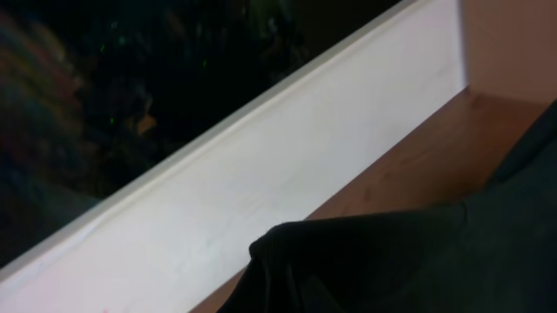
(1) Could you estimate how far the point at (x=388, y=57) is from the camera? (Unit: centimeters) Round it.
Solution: 80 cm
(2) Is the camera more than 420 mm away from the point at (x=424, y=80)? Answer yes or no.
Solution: yes
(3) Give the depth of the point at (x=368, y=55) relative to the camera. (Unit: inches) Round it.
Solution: 30 in
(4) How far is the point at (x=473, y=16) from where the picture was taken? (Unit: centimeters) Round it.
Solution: 83 cm
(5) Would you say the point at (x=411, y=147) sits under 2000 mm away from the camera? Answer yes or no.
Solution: yes
